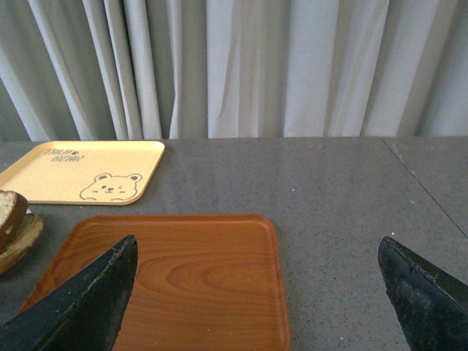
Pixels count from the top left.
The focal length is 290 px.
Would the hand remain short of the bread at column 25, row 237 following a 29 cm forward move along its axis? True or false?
false
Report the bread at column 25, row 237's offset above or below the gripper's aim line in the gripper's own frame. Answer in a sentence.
You'd move 17.9 cm down.
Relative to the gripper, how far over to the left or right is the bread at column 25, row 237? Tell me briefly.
Estimate: 27.6 cm left.
